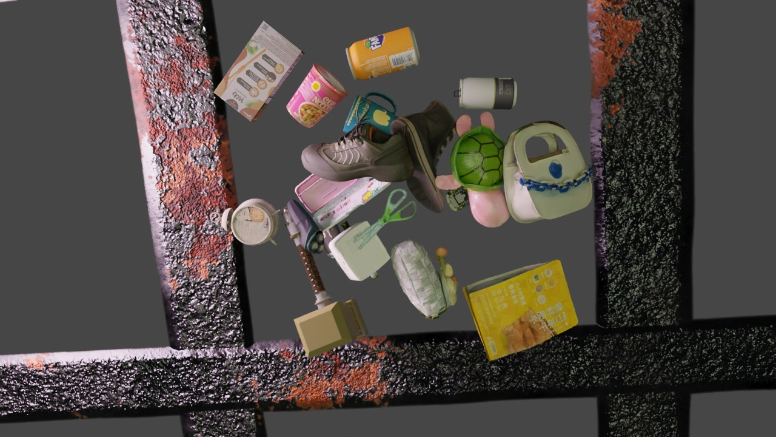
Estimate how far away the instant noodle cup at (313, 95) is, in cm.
117.5
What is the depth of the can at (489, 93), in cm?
116.0
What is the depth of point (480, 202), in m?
1.099
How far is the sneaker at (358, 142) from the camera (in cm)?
110.6
